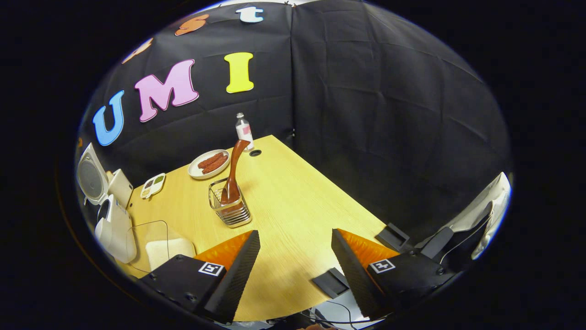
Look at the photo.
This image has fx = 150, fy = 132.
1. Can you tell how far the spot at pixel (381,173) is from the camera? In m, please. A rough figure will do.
It's about 0.70 m away.
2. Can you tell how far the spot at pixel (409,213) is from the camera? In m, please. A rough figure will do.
It's about 0.61 m away.
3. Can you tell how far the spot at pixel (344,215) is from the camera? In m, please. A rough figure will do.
It's about 0.33 m away.
